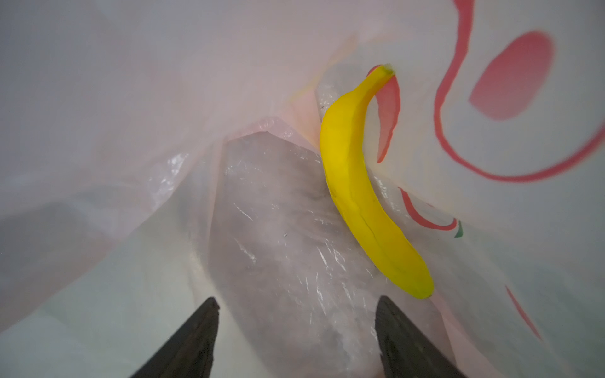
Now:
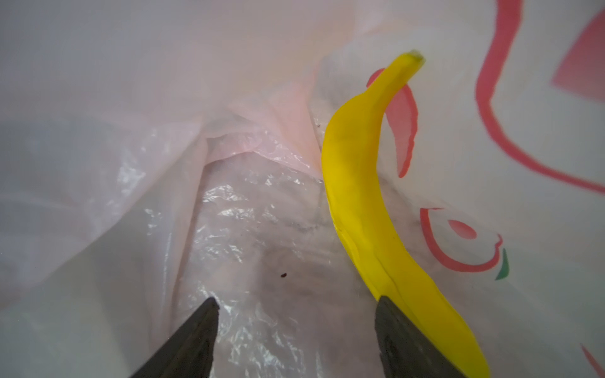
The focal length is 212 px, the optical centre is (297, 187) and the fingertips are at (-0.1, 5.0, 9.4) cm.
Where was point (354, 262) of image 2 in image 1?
[345, 220]
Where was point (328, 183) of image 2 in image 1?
[325, 159]
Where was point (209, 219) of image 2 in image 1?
[234, 187]
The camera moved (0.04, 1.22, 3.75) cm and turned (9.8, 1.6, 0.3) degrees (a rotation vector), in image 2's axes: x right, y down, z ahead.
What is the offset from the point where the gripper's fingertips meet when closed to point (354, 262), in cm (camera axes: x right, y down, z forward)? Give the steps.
In image 1: (345, 220)
Lens distortion: small, but non-square pixels can throw off triangulation
Estimated depth ≈ 12.2 cm
Right of the camera ≈ 3.3 cm
Down from the camera ≈ 4.1 cm
From the fingertips = (right, down, depth) - fingertips = (3.3, 4.1, 12.2) - (-0.1, 5.0, 9.4) = (3.4, -0.9, 2.8) cm
Is that point where the fingertips would close? no
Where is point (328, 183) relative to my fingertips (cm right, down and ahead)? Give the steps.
In image 1: (325, 159)
Lens distortion: small, but non-square pixels can throw off triangulation
Estimated depth ≈ 12.0 cm
Right of the camera = (x - centre x) * depth / focal length = (328 - 297) * 12.0 / 212 = 1.8 cm
Down from the camera = (y - centre y) * depth / focal length = (183 - 187) * 12.0 / 212 = -0.2 cm
From the fingertips = (right, down, depth) - fingertips = (1.8, -0.2, 12.0) - (-0.1, 5.0, 9.4) = (1.9, -5.2, 2.6) cm
Is that point where the fingertips would close? no
